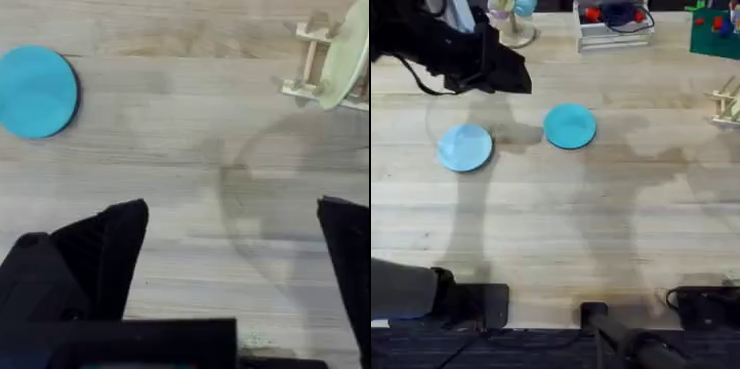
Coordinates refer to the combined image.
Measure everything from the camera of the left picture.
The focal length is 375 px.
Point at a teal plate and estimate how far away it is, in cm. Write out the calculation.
Position in the image: (33, 90)
Endpoints: (34, 45), (34, 138)
Size in pixels = 138 − 45 = 93 px
Real size ≈ 11.6 cm
Depth = focal length × real size / size in pixels = 375 × 11.6 / 93 = 46.8 cm
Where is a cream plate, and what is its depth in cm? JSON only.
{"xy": [348, 50], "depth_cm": 37.2}
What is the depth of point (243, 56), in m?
0.461
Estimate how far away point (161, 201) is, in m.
0.479
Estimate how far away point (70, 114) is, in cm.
47.0
